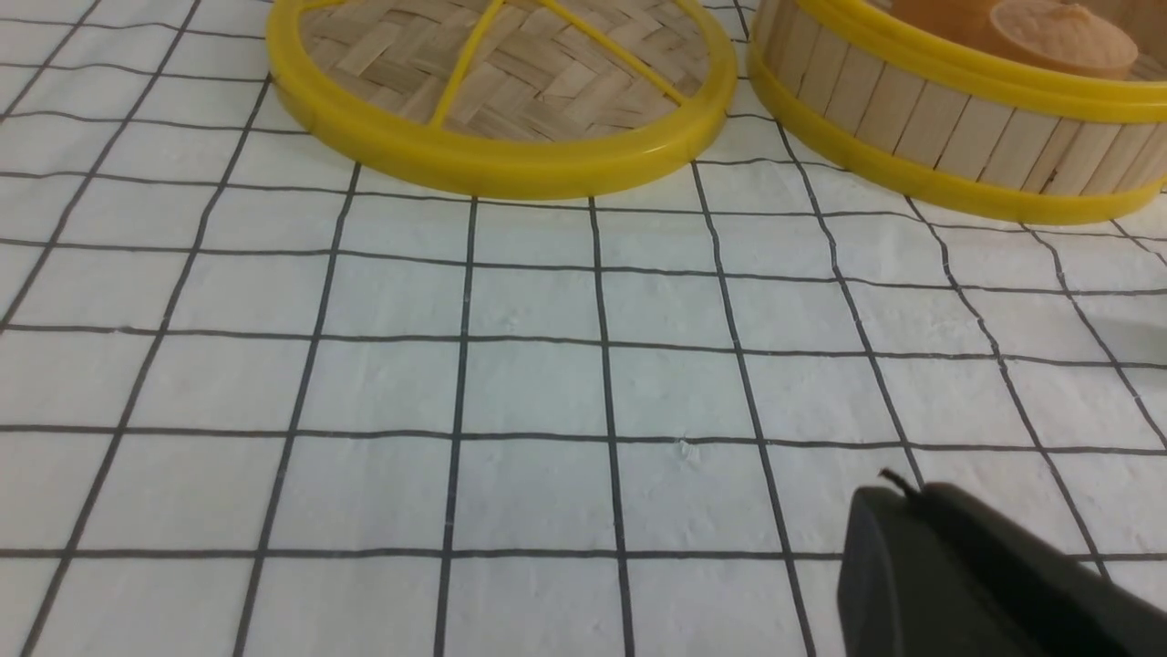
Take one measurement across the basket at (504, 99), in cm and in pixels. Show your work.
Actual size ≈ 20.4 cm
Opposite edges: (281, 99), (730, 99)
Apparent size = 730 − 281 = 449 px
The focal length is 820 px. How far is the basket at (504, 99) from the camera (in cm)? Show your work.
Distance from the camera = focal length × actual size ÷ apparent size = 820 × 20.4 ÷ 449 = 37.3 cm
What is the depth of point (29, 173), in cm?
32.5
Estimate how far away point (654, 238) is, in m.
0.339
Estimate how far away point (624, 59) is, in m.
0.376
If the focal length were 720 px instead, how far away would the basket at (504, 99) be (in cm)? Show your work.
Distance from the camera = focal length × actual size ÷ apparent size = 720 × 20.4 ÷ 449 = 32.7 cm
